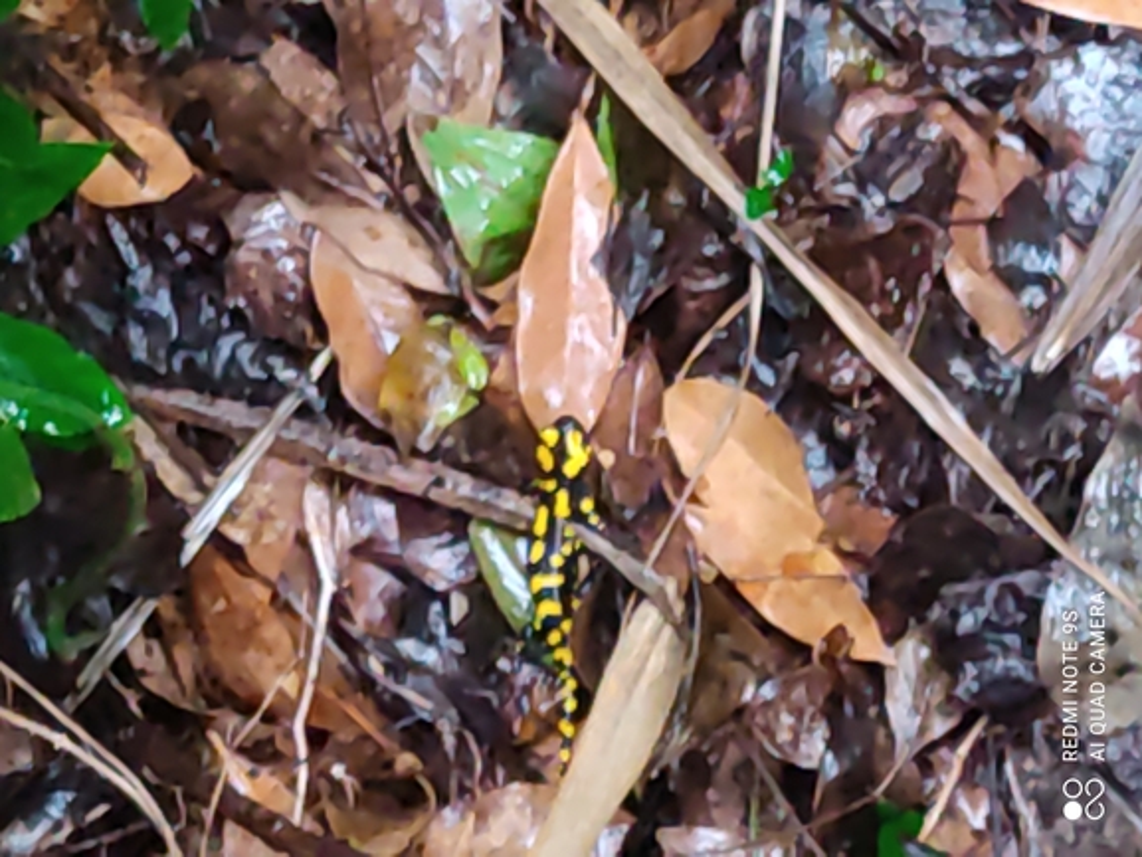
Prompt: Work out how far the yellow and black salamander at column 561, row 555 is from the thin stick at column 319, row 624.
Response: 4.4 in.

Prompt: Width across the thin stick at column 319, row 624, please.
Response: 0.2 in.

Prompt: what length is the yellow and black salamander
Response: 5.9 in.

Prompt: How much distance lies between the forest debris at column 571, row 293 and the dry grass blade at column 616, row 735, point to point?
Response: 7.5 in.

